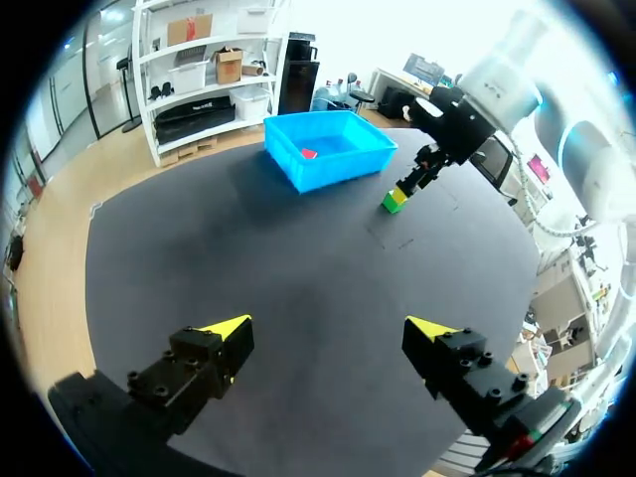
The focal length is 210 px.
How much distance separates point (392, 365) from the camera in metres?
0.223

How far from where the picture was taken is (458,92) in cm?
113.5

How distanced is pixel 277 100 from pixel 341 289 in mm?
1846

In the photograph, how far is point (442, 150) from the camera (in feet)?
0.726

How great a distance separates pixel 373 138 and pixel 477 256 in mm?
347

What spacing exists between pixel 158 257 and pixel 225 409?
0.725ft

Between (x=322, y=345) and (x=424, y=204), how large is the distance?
1.145 ft

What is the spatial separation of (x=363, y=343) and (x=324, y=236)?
6.31 inches

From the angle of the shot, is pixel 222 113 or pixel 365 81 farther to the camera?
pixel 365 81

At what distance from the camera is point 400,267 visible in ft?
1.007

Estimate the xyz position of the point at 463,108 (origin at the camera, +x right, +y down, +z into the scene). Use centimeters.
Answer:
(16.2, -16.0, 17.1)

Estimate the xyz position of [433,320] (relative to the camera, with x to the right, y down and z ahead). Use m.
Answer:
(0.158, 0.115, 0.268)

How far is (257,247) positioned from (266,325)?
106 millimetres

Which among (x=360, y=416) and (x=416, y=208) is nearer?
(x=360, y=416)

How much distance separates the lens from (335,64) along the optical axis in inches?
64.07

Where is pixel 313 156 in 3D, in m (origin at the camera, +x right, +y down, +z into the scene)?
(-0.026, -0.156, 0.355)

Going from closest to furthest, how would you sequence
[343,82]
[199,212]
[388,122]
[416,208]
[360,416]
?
[360,416]
[199,212]
[416,208]
[343,82]
[388,122]

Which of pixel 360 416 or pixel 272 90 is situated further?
pixel 272 90

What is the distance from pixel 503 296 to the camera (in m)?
0.324

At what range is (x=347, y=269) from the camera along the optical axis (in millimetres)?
286

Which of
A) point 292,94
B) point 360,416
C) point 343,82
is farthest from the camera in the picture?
point 343,82

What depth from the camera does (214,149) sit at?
1.420 m

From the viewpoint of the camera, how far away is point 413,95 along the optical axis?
216.8 centimetres
